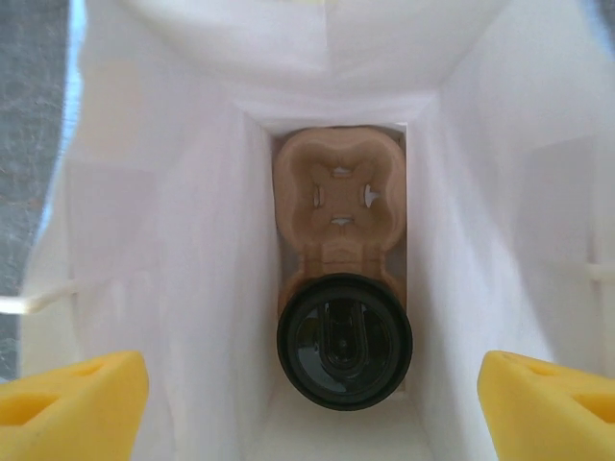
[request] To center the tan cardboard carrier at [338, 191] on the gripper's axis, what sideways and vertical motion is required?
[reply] 24 millimeters to the right, 46 millimeters down
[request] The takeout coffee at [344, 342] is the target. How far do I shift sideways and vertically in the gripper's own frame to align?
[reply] 21 millimeters to the right, 102 millimeters down
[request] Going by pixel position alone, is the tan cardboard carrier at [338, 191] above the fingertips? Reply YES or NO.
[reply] YES
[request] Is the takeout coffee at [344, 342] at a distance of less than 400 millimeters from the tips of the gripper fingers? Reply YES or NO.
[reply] YES
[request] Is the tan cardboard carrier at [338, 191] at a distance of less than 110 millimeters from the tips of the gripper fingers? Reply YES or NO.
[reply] NO
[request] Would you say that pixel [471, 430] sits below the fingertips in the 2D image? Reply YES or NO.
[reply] YES
